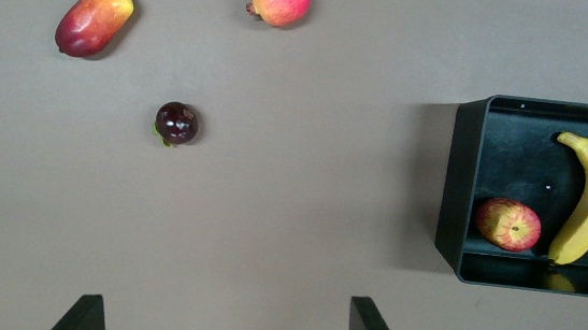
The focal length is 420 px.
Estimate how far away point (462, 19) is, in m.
0.587
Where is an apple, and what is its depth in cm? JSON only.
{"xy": [508, 225], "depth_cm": 55.8}
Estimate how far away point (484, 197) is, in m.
0.620
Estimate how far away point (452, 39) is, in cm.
59.1
